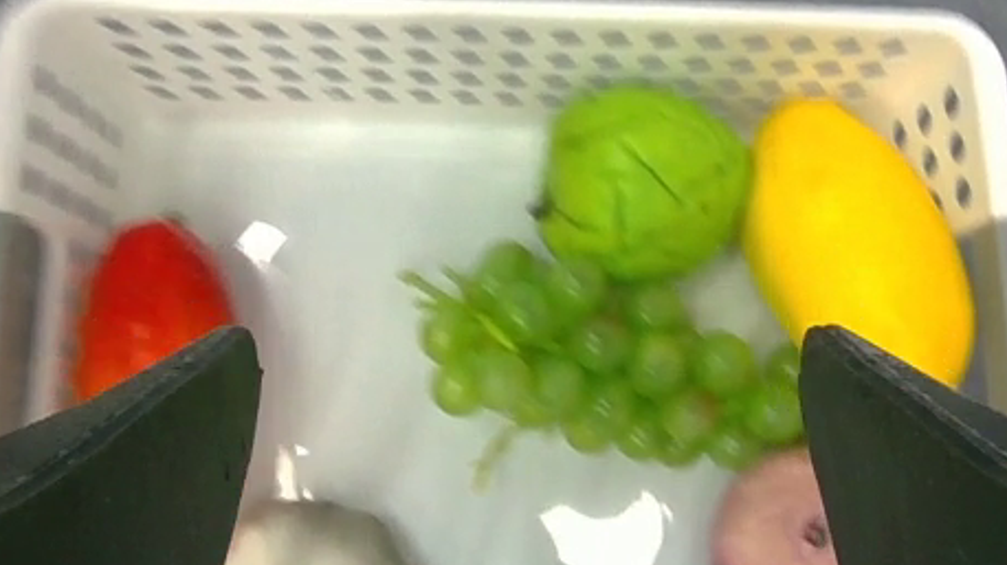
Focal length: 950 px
Q1. Sliding the camera sideways to centre the white basket near column 326, row 122, which way should it move, left or right?
A1. left

Q2. Assuming grippers parked at each side edge of the image and the closer one picks things up, will the left gripper pick up the white basket near column 326, row 122?
A2. yes

